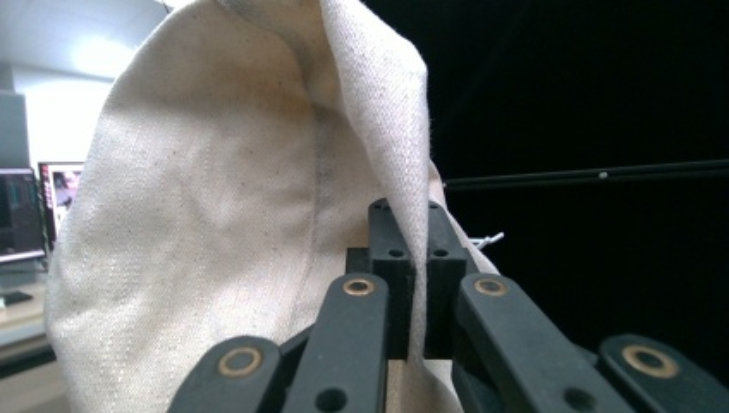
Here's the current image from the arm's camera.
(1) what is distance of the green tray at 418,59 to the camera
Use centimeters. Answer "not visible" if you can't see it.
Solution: not visible
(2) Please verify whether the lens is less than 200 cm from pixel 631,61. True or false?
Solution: True.
